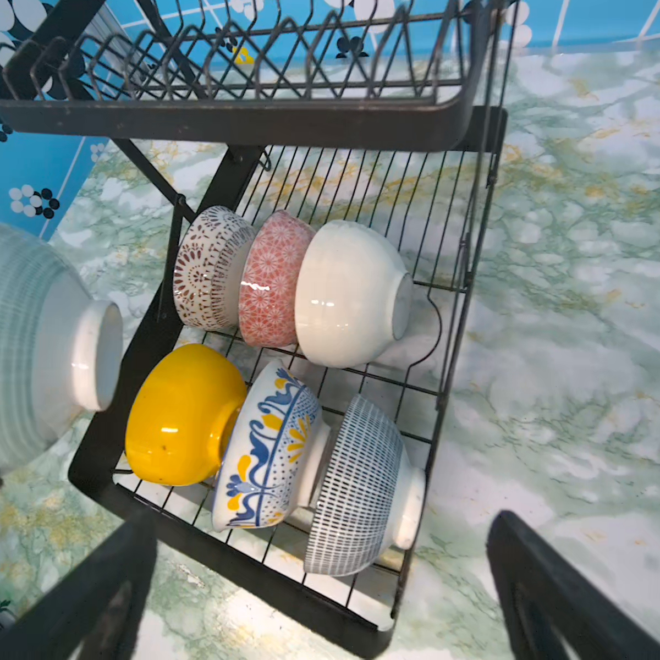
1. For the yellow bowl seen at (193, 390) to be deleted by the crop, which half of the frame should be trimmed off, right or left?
left
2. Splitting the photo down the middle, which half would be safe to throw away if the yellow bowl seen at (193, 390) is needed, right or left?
right
